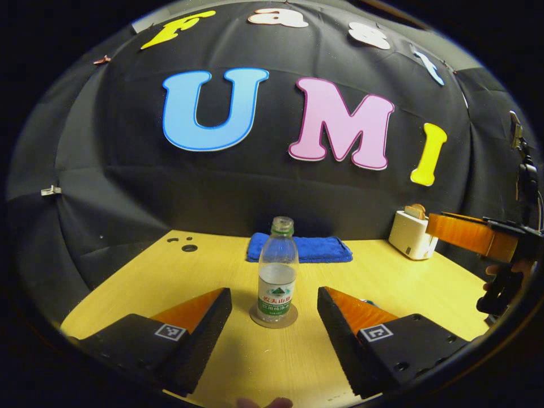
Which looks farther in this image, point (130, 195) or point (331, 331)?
point (130, 195)

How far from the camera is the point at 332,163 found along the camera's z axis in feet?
1.656

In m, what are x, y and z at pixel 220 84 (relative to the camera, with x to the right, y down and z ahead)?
(-0.144, -0.375, 0.387)

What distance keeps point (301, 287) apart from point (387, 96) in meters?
0.697

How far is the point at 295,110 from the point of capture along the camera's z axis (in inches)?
17.17

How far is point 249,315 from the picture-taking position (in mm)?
279

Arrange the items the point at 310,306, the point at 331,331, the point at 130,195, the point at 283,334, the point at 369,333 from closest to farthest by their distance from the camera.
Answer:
the point at 369,333
the point at 331,331
the point at 283,334
the point at 310,306
the point at 130,195

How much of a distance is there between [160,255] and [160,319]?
1.513 ft

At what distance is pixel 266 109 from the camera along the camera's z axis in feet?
1.417

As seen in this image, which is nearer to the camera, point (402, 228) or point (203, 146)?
point (203, 146)

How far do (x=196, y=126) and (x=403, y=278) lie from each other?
2.453ft

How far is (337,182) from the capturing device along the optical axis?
0.531 meters

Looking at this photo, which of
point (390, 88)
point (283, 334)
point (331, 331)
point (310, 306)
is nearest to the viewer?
point (331, 331)

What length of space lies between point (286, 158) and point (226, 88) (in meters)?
0.289

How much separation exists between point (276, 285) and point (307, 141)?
0.416 m

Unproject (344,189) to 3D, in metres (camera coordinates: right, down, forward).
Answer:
(0.226, -0.052, 0.541)

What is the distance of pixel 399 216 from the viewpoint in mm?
571

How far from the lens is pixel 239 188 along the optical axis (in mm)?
535

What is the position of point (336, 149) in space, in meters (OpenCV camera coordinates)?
(0.184, -0.179, 0.485)

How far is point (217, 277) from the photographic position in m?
0.396

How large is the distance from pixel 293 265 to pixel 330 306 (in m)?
0.116

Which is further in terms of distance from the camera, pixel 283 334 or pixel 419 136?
pixel 419 136

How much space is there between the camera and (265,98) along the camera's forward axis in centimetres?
41.9
